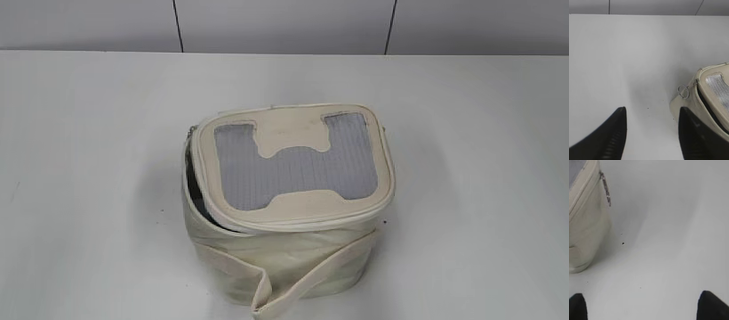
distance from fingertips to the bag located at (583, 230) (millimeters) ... 202
